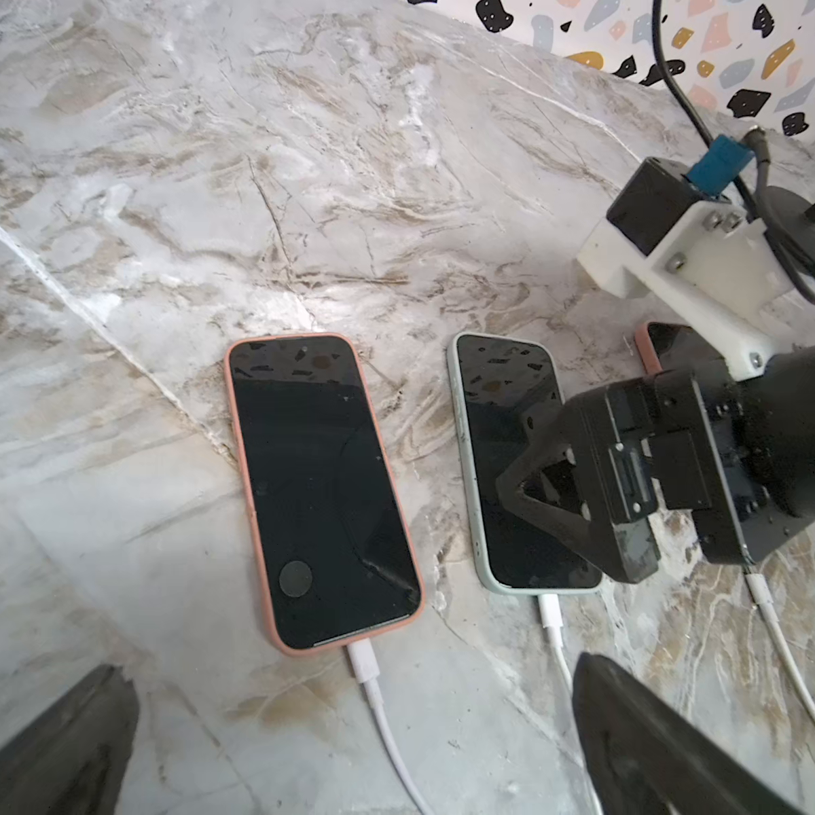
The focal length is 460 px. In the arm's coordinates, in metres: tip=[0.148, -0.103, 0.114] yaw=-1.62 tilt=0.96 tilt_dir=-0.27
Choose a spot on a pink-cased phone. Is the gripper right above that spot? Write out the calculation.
Pink-cased phone: at (263, 578)
Spot straight below the gripper: (277, 669)
Gap right in the picture ≈ -0.010 m
Gap up in the picture ≈ 0.033 m
Picture right, in the arm's axes = (cos(yaw), sin(yaw)) = (cos(-1.62), sin(-1.62)) = (-0.049, -0.999)
Picture up, in the arm's axes = (-sin(yaw), cos(yaw)) = (0.999, -0.049)
Move = gap right × picture right + gap up × picture up = -0.010 × (-0.049, -0.999) + 0.033 × (0.999, -0.049) = (0.033, 0.008) m
Goal = tip + move = (0.148, -0.103) + (0.033, 0.008) = (0.181, -0.095) m
Distance to move = √(0.033² + 0.008²) = 0.034 m
Lined up (within 0.02 m)? 0.034 ≥ 0.02, so no
